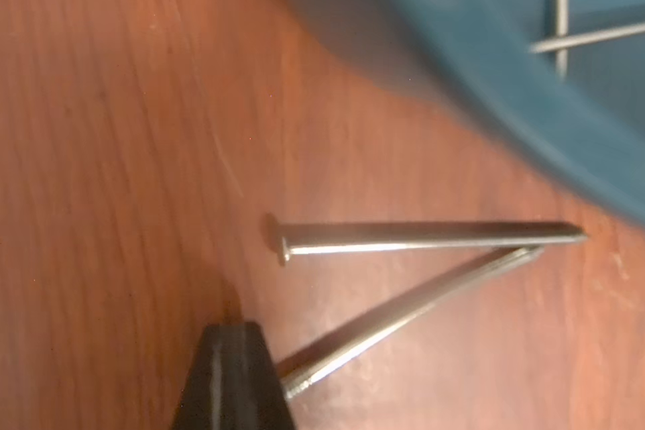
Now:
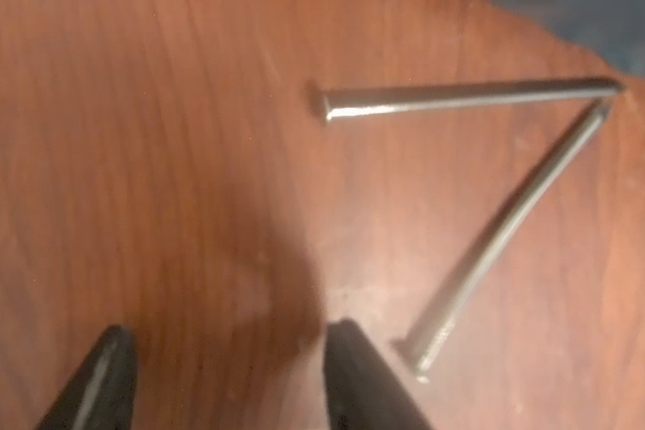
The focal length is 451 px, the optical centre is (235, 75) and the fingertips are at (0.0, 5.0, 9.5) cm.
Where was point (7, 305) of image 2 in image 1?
out of view
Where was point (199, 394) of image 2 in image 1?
out of view
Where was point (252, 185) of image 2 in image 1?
[212, 298]
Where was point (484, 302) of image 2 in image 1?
[450, 408]
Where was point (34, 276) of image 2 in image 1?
out of view
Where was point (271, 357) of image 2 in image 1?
out of view
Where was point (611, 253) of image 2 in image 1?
[578, 356]
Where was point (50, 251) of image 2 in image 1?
[1, 375]
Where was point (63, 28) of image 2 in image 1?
[16, 143]
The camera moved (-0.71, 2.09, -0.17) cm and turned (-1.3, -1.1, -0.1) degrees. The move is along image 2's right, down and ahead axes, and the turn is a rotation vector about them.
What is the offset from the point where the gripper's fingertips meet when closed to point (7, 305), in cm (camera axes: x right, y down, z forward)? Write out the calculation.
Same point in image 1: out of view, so can't triangulate
Depth by eye: about 9.9 cm
Right of the camera: about -5.0 cm
Down from the camera: about 4.7 cm
From the fingertips = (right, down, depth) - fingertips = (-5.0, 4.7, 9.9) - (0.0, 5.0, 9.5) = (-5.0, -0.3, 0.4) cm
Between the fingers? no
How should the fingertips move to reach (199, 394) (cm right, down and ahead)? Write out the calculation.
Same point in image 1: out of view, so can't triangulate
Depth by eye: about 10.4 cm
Right of the camera: about -0.8 cm
Down from the camera: about 6.9 cm
From the fingertips = (right, down, depth) - fingertips = (-0.8, 6.9, 10.4) - (0.0, 5.0, 9.5) = (-0.8, 1.9, 0.9) cm
Between the fingers? no
